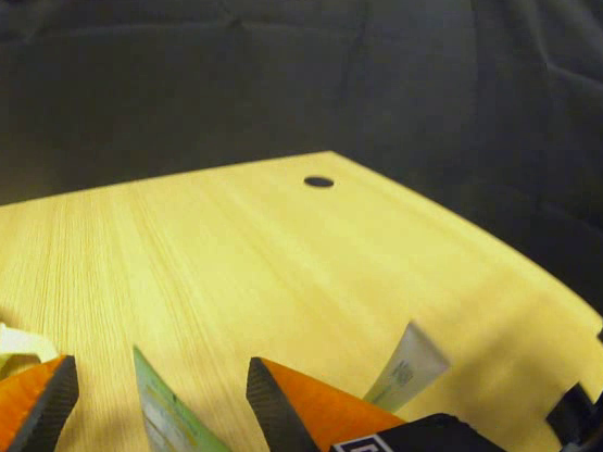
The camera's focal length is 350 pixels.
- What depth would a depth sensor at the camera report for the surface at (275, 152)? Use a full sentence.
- The range from the camera to the surface at (275, 152) is 26.8 inches.
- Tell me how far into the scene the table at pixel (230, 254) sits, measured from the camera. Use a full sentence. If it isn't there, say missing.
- The camera sees the table at pixel (230, 254) at a depth of 16.3 inches.
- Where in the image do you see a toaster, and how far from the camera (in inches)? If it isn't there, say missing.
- missing
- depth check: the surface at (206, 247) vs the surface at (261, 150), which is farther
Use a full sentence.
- Comparing how far the surface at (206, 247) and the surface at (261, 150) are from the camera, the farther is the surface at (261, 150).
